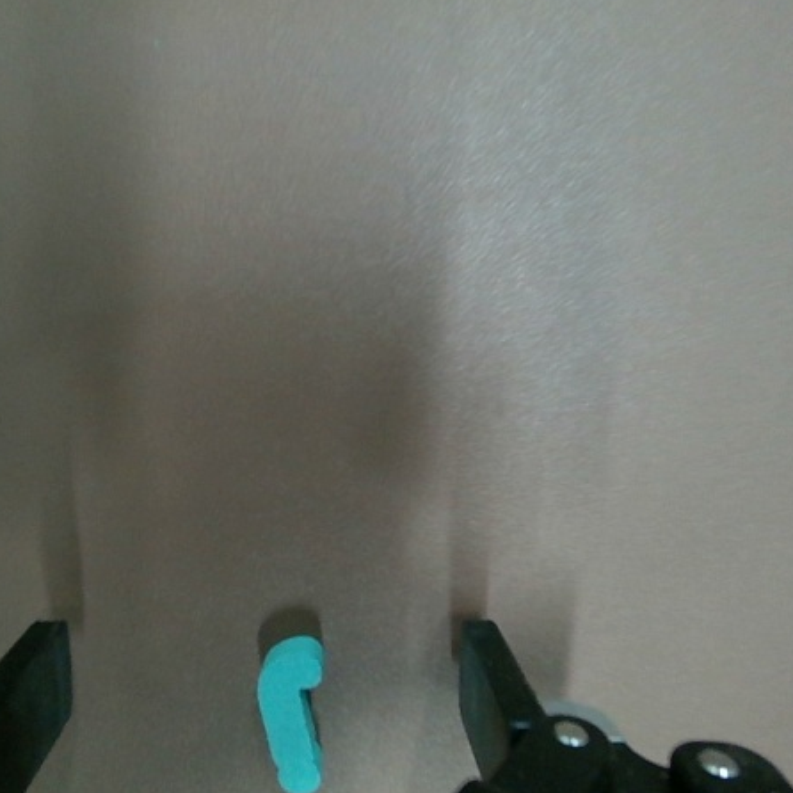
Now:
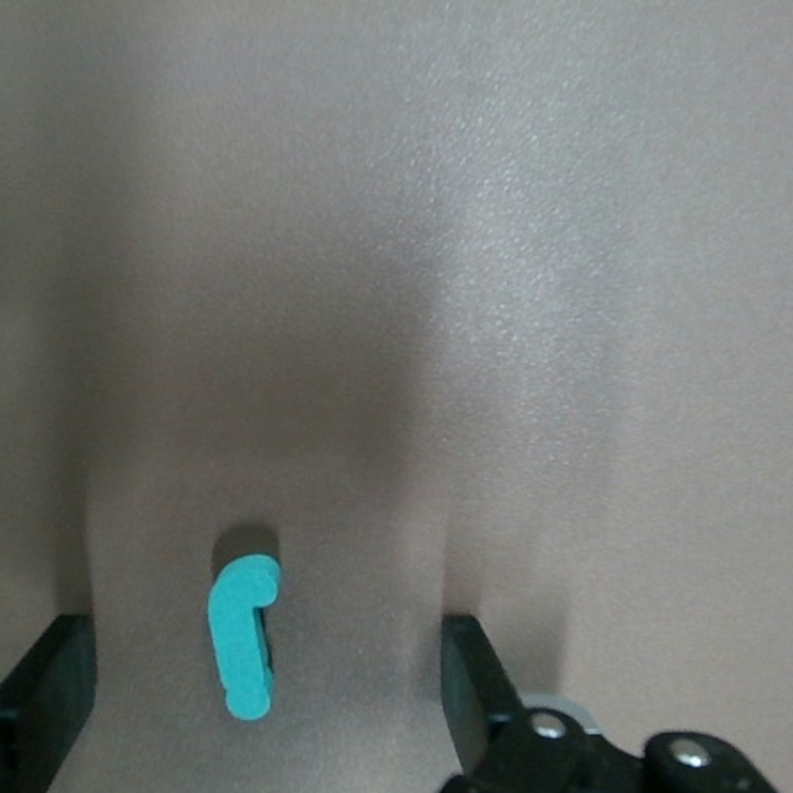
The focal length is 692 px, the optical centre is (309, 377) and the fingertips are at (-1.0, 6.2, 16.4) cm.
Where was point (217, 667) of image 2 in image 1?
[268, 746]
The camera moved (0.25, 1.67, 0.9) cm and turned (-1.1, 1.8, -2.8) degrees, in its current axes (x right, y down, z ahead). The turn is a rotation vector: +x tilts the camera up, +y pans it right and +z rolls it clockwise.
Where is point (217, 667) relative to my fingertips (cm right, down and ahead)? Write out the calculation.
Same point in image 1: (268, 746)
Lens distortion: small
Corrected for the turn = (268, 746) rotated by (1.1, -1.8, 2.8) degrees = (229, 727)
Parallax in y = 727 - 667 = 60 px
Pixels from centre = 727 - 377 = 350 px
Depth = (focal length × move down - pixels from centre × move ahead) / parallax = (692 × 1.67 - 350 × 0.9) / 60 = (1155.64 - 315) / 60 = 840.64 / 60 = 14.0 cm
Right of the camera = (x - centre x) × depth / focal length = (217 - 309) × 14.0 / 692 = -1.9 cm
Down from the camera = (y - centre y) × depth / focal length = (667 - 377) × 14.0 / 692 = 5.9 cm
From the fingertips = (right, down, depth) - fingertips = (-1.9, 5.9, 14.0) - (-1.0, 6.2, 16.4) = (-0.9, -0.3, -2.4) cm
Between the fingers? yes
